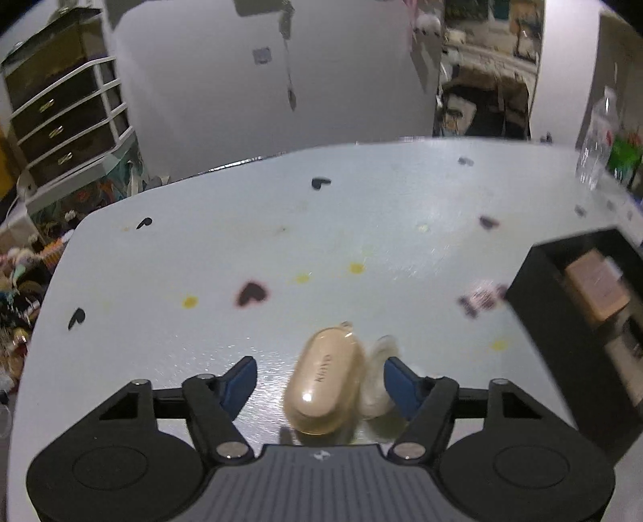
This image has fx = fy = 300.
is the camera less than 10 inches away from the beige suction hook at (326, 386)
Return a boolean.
True

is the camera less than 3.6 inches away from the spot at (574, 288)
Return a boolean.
False

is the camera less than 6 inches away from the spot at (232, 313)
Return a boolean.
False

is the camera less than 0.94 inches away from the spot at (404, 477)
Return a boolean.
False

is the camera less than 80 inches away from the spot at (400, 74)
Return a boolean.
True

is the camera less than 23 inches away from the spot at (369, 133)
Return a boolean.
False

